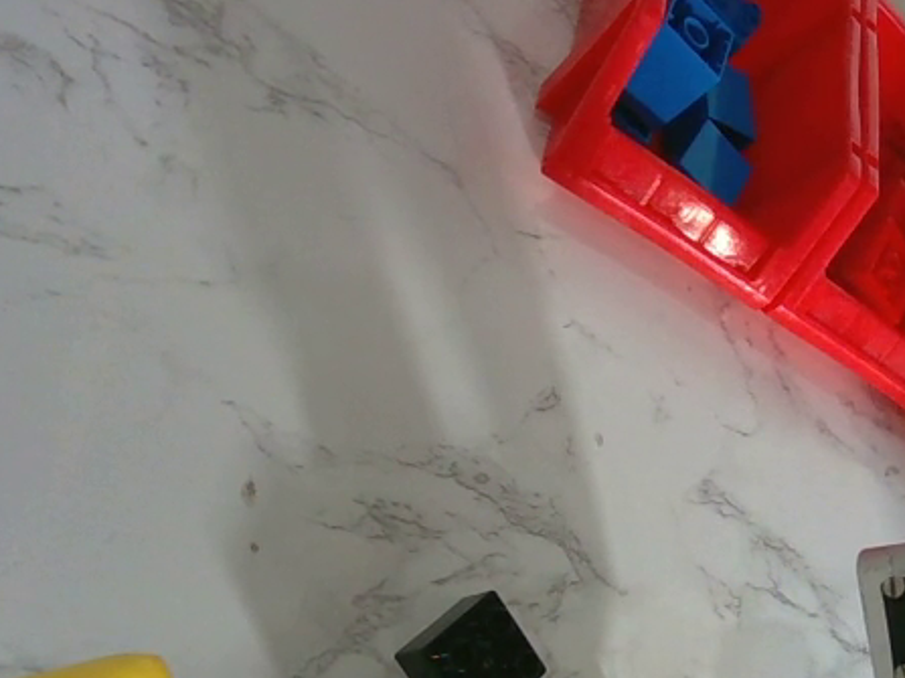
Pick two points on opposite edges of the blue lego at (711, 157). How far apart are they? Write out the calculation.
Real size ~ 3.1 cm
Edges: (691, 141), (743, 183)
Apparent size = sqrt((743 - 691)**2 + (183 - 141)**2) = 67 px
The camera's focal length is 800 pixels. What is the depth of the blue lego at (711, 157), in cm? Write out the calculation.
Distance from the camera = focal length * real size / apparent size = 800 * 3.1 / 67 = 37.0 cm
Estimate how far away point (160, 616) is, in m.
0.207
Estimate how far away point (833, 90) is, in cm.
35.6
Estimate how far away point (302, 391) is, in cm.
24.7
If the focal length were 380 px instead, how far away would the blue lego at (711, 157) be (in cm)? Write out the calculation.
Distance from the camera = focal length * real size / apparent size = 380 * 3.1 / 67 = 17.6 cm
